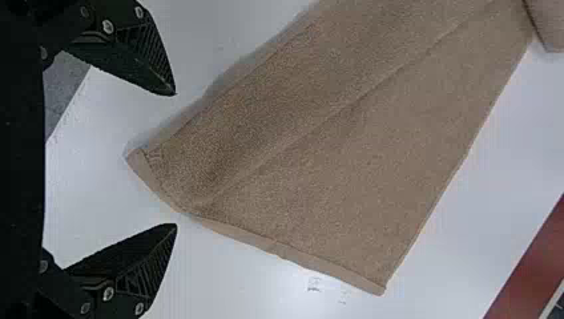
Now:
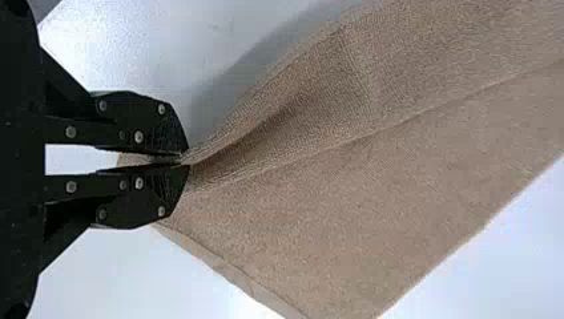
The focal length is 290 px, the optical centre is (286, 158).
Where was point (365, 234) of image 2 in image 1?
[375, 185]
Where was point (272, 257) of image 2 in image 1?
[308, 225]
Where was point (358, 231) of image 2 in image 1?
[369, 184]
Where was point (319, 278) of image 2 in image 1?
[350, 232]
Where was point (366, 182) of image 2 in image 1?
[365, 142]
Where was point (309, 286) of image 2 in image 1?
[344, 241]
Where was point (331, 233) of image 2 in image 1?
[349, 192]
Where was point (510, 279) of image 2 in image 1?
[494, 190]
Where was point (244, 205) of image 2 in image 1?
[275, 188]
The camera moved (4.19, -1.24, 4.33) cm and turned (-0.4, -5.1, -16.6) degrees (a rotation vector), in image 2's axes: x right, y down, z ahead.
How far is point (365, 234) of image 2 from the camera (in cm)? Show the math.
Same point in image 1: (375, 185)
Lens distortion: small
Corrected for the turn = (375, 185) rotated by (0.4, 5.1, 16.6) degrees = (392, 213)
Parallax in x = 392 - 365 = 27 px
Pixels from centre = 392 - 286 = 106 px
Depth = (focal length * move right - pixels from centre * move ahead) / parallax = (290 * 4.19 - 106 * 4.33) / 27 = (1215.1 - 458.98) / 27 = 756.12 / 27 = 28.0 cm
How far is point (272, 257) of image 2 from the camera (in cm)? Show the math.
Same point in image 1: (308, 225)
Lens distortion: small
Corrected for the turn = (308, 225) rotated by (0.4, 5.1, 16.6) degrees = (314, 231)
Parallax in x = 314 - 272 = 42 px
Pixels from centre = 314 - 286 = 28 px
Depth = (focal length * move right - pixels from centre * move ahead) / parallax = (290 * 4.19 - 28 * 4.33) / 42 = (1215.1 - 121.24) / 42 = 1093.86 / 42 = 26.0 cm
